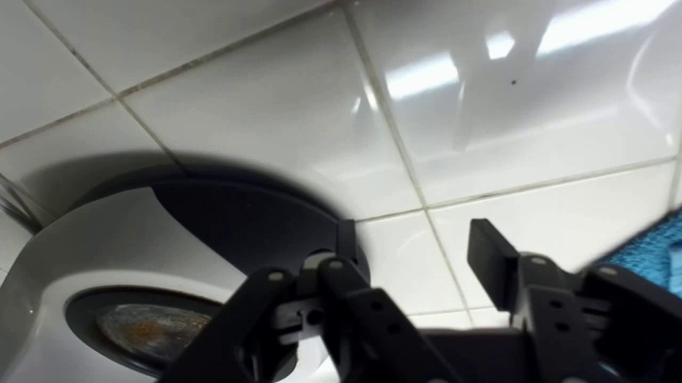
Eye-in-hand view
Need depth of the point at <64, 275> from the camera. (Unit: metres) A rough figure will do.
roughly 0.19 m
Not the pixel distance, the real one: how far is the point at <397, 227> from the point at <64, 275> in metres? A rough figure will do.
roughly 0.17 m
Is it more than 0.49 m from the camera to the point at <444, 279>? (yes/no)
no
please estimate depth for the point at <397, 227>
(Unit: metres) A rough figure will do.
roughly 0.22 m
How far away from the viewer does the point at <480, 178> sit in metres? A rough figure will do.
roughly 0.19 m
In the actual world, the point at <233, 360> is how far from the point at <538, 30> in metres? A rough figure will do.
roughly 0.14 m
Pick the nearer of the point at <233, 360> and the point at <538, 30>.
the point at <233, 360>
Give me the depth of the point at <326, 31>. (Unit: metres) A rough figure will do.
roughly 0.14 m
